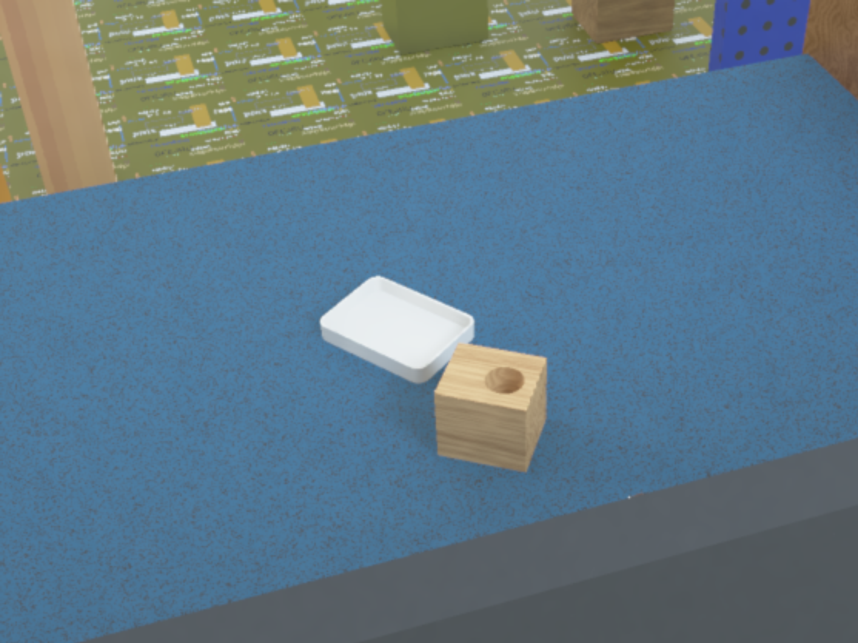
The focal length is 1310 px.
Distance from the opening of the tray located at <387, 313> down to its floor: 1.4 cm
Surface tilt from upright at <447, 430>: 0 degrees
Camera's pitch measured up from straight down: 51 degrees
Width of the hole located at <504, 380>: 3.1 cm
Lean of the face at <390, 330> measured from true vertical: 90 degrees
